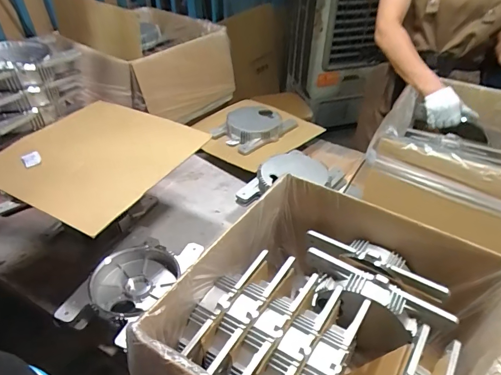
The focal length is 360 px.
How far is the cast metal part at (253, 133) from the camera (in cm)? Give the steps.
Opposite edges: (210, 132), (296, 122)
Actual span ~ 29.6 cm
Apparent span = sqrt((296 - 210)**2 + (132 - 122)**2) = 87 px
Depth = focal length * actual span / apparent span = 360 * 29.6 / 87 = 122.5 cm
